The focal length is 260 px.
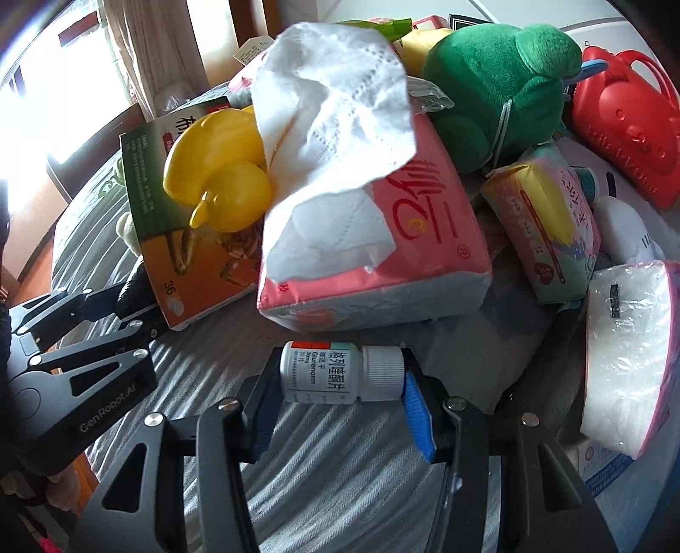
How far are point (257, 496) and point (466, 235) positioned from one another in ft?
0.532

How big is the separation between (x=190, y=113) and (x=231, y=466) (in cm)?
22.4

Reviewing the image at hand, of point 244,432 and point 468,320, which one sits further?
point 468,320

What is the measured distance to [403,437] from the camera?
0.117 meters

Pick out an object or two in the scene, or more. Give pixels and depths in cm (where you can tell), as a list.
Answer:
- pink tissue pack [386,266]
- white pill bottle [327,374]: 9.9 cm
- green plush [497,89]: 10.5 cm
- red case [629,123]

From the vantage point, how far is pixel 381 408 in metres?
0.127

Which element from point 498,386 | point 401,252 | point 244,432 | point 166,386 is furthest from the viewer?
point 166,386

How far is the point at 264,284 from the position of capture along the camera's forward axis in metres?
0.112

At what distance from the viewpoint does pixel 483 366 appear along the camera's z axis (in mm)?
123

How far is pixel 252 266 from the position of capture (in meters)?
0.157

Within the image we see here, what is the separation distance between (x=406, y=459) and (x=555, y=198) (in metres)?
0.157

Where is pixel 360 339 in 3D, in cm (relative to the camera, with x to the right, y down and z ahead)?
(1.1, 2.8, 14.1)

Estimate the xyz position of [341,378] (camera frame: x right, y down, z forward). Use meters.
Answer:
(0.001, 0.035, 0.098)

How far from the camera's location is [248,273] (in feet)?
0.515

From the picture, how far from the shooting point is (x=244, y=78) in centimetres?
15.4

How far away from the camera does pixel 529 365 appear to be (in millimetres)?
117

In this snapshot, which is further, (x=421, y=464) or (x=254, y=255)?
(x=254, y=255)

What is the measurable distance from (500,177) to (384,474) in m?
0.174
